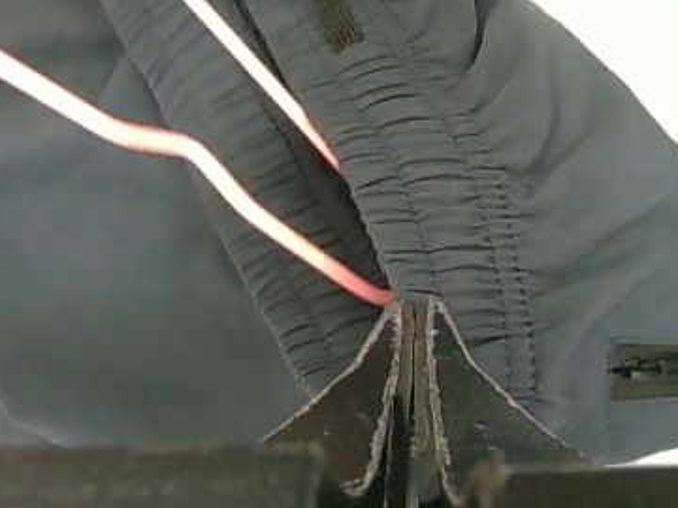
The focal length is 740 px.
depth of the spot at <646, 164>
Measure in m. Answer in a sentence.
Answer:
The spot at <646, 164> has a depth from the camera of 0.182 m.
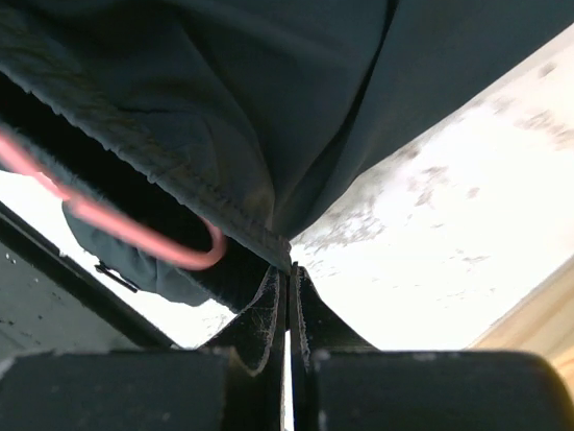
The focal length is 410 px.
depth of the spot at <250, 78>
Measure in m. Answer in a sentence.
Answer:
The spot at <250, 78> has a depth from the camera of 0.211 m.
